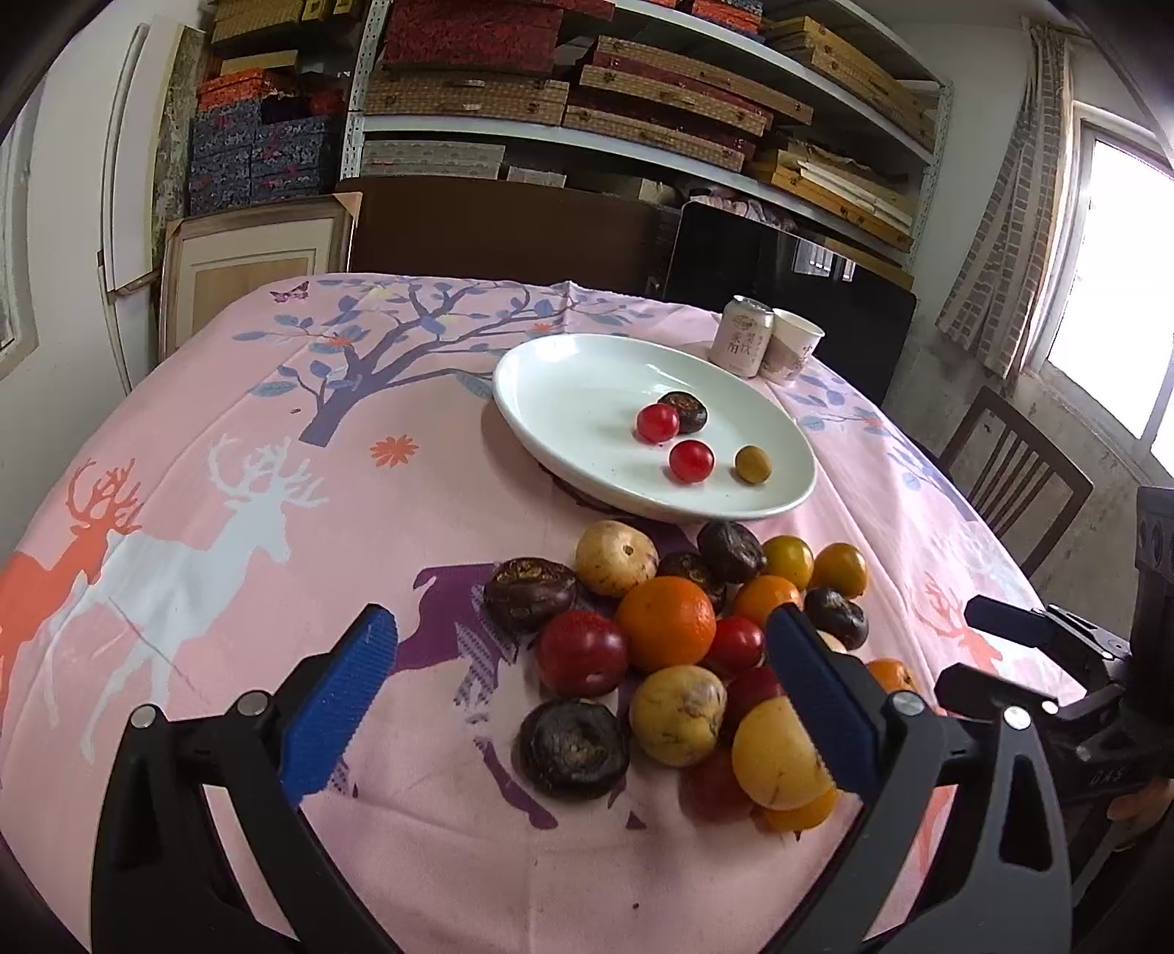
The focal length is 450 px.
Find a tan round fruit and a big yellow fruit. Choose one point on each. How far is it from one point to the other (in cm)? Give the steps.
Tan round fruit: at (617, 558), depth ≈ 20.9 cm
Big yellow fruit: at (780, 770), depth ≈ 11.3 cm
Offset across the image ≈ 7.4 cm
Depth offset = 20.9 - 11.3 = 9.6 cm
Straight-line distance = √(offset across the image² + depth offset²) = √(7.4² + 9.6²) = 12.1 cm
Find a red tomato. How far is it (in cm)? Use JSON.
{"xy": [580, 654], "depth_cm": 16.3}
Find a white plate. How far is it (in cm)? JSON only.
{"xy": [572, 395], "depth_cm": 36.8}
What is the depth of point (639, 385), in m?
0.411
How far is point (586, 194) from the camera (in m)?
1.024
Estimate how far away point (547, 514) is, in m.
0.264
